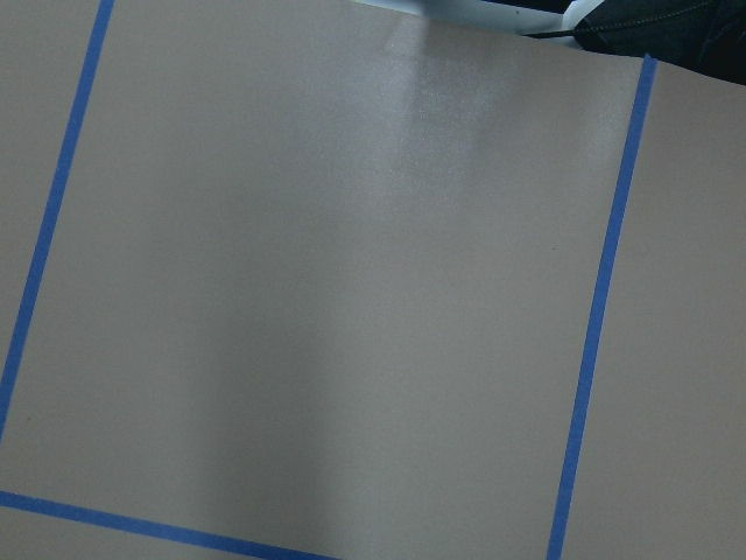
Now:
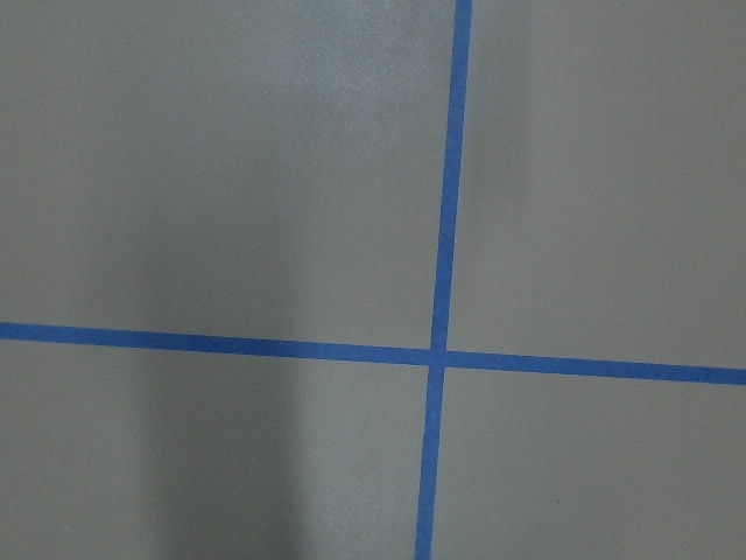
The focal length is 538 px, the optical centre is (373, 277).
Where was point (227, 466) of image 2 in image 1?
out of view
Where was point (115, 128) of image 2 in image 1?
[297, 373]
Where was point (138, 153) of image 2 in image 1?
[313, 395]
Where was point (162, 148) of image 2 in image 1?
[334, 394]
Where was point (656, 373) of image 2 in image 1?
out of view
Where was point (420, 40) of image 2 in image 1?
[558, 329]
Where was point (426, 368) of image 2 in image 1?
out of view
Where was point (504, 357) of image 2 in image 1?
out of view
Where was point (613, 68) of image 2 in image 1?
[718, 371]
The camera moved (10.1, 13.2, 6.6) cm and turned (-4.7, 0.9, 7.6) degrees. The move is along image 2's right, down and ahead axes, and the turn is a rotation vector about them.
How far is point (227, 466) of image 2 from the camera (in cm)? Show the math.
Same point in image 1: out of view, so can't triangulate
Depth: about 32.7 cm
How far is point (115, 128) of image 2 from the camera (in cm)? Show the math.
Same point in image 1: (297, 373)
Lens distortion: small
Corrected for the turn = (297, 373) rotated by (4.7, -0.9, -7.6) degrees = (300, 338)
Shift in y = 338 - 128 = 210 px
Pixels from centre = 338 - 277 = 61 px
Depth = (focal length * move down - pixels from centre * move ahead) / shift = (538 * 13.2 - 61 * 6.6) / 210 = (7101.6 - 402.6) / 210 = 6699 / 210 = 31.9 cm
